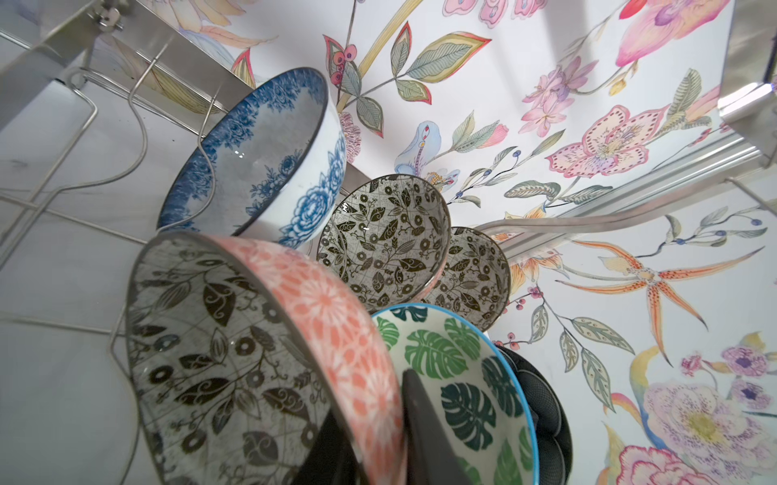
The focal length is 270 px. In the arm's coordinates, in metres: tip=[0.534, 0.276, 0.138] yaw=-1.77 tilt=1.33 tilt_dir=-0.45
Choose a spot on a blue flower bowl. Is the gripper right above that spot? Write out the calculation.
Blue flower bowl: at (260, 160)
Going straight down, the gripper lands at: (291, 410)
Error right in the picture ≈ -0.053 m
Error up in the picture ≈ 0.139 m
Picture right, in the arm's axes = (cos(yaw), sin(yaw)) = (cos(-1.77), sin(-1.77)) = (-0.198, -0.980)
Picture up, in the arm's axes = (-sin(yaw), cos(yaw)) = (0.980, -0.198)
Move = error right * picture right + error up * picture up = -0.053 * (-0.198, -0.980) + 0.139 * (0.980, -0.198) = (0.147, 0.024) m
New position = tip + move = (0.534, 0.276) + (0.147, 0.024) = (0.681, 0.300) m
Distance to move = sqrt(0.147^2 + 0.024^2) = 0.149 m
Lined up (within 0.02 m)? 0.149 >= 0.02, so no
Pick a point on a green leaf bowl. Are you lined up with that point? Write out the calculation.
Green leaf bowl: at (454, 390)
Going straight down, the gripper lands at: (291, 410)
Error right in the picture ≈ 0.114 m
Error up in the picture ≈ 0.024 m
Picture right, in the arm's axes = (cos(yaw), sin(yaw)) = (cos(-1.77), sin(-1.77)) = (-0.198, -0.980)
Picture up, in the arm's axes = (-sin(yaw), cos(yaw)) = (0.980, -0.198)
Move = error right * picture right + error up * picture up = 0.114 * (-0.198, -0.980) + 0.024 * (0.980, -0.198) = (0.001, -0.116) m
New position = tip + move = (0.534, 0.276) + (0.001, -0.116) = (0.535, 0.160) m
Distance to move = sqrt(0.001^2 + (-0.116)^2) = 0.116 m
Lined up (within 0.02 m)? 0.116 >= 0.02, so no
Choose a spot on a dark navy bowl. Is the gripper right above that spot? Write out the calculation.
Dark navy bowl: at (542, 411)
Going straight down, the gripper lands at: (291, 410)
Error right in the picture ≈ 0.214 m
Error up in the picture ≈ 0.023 m
Picture right, in the arm's axes = (cos(yaw), sin(yaw)) = (cos(-1.77), sin(-1.77)) = (-0.198, -0.980)
Picture up, in the arm's axes = (-sin(yaw), cos(yaw)) = (0.980, -0.198)
Move = error right * picture right + error up * picture up = 0.214 * (-0.198, -0.980) + 0.023 * (0.980, -0.198) = (-0.020, -0.214) m
New position = tip + move = (0.534, 0.276) + (-0.020, -0.214) = (0.514, 0.062) m
Distance to move = sqrt((-0.020)^2 + (-0.214)^2) = 0.215 m
Lined up (within 0.02 m)? 0.215 >= 0.02, so no
